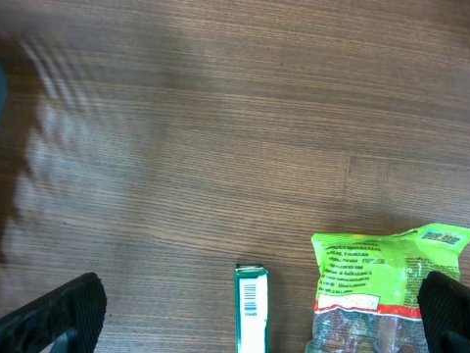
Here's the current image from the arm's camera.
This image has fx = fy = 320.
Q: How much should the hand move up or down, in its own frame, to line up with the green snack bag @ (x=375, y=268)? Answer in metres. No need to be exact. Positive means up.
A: -0.10
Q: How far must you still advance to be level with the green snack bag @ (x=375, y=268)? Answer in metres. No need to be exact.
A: 0.12
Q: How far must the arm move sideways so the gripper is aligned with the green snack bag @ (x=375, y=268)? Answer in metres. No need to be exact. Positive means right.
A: 0.09
